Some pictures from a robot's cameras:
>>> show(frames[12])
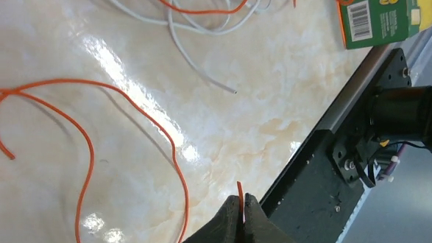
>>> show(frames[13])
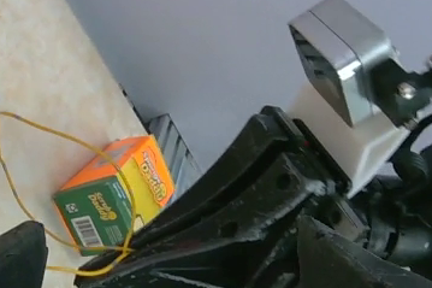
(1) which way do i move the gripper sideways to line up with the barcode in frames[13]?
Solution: left
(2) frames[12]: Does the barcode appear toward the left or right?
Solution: right
